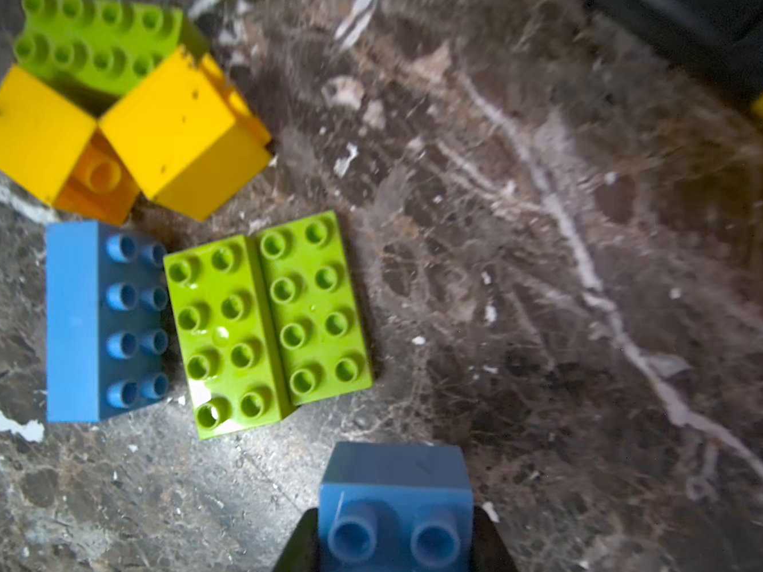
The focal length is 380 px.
**Distance of the yellow lego located at (37, 135) relative to the lime-green plastic brick located at (304, 264) (mm)? Just the number.**
98

**Please estimate the real-world length of the blue brick located at (105, 276), taking its longest visible dimension. Give it in mm. Just the number.**
62

